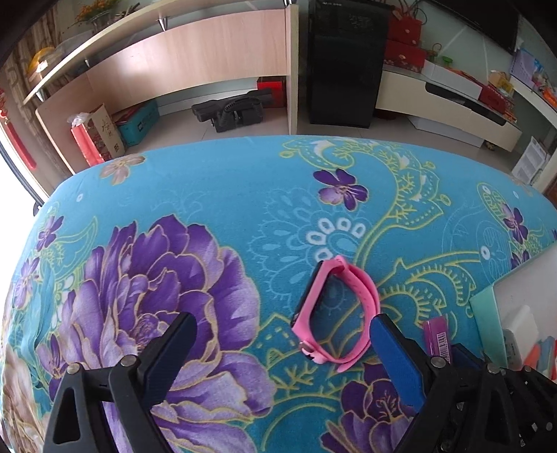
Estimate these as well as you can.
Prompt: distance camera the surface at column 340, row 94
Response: about 36.1 inches

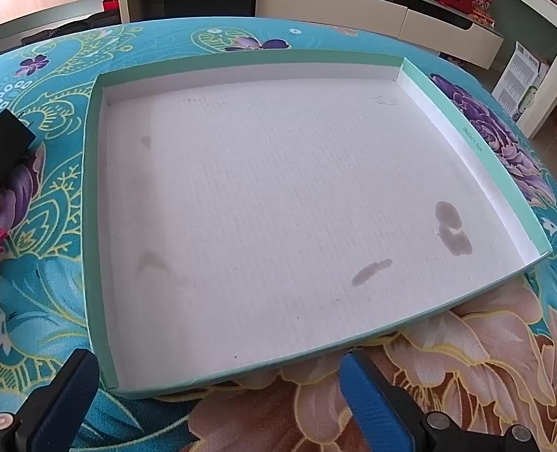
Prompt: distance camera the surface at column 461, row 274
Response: about 7.6 inches

